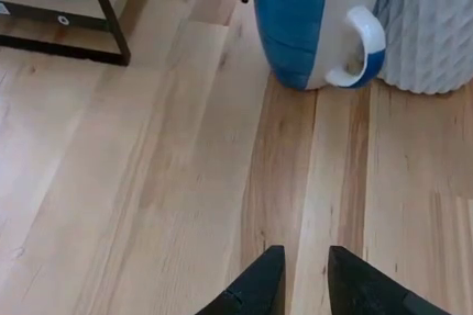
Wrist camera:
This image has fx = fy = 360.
Robot, how far forward along the gripper's pointing direction is the blue mug located at x=316, y=32 from your fingertips? 14.4 cm.
Estimate the sideways and vertical offset of the blue mug located at x=316, y=32 from the gripper's line of sight. 1.2 cm right / 7.8 cm up.
